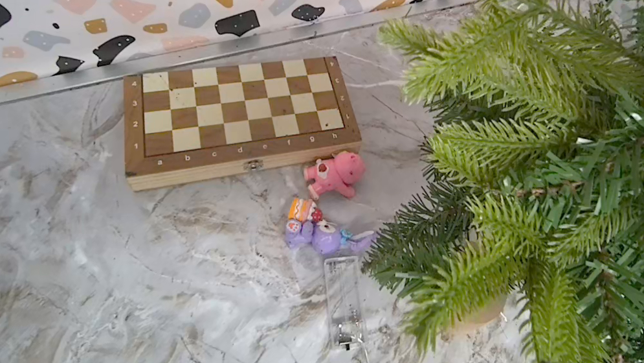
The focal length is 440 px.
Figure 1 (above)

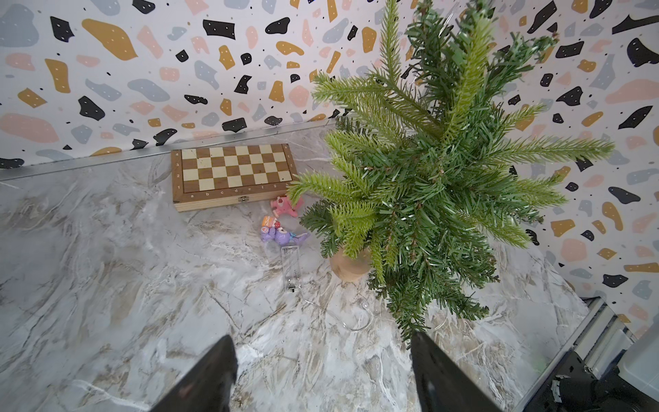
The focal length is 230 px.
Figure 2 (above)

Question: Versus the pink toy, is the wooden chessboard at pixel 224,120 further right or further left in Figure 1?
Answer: Left.

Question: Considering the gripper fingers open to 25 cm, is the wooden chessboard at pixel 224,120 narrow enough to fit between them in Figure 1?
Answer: Yep.

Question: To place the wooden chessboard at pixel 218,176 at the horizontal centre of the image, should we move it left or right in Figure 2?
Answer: Right.

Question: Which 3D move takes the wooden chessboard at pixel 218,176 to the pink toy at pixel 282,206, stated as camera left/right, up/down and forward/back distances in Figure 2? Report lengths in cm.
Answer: Right by 12.3 cm, down by 5.5 cm, forward by 1.7 cm.

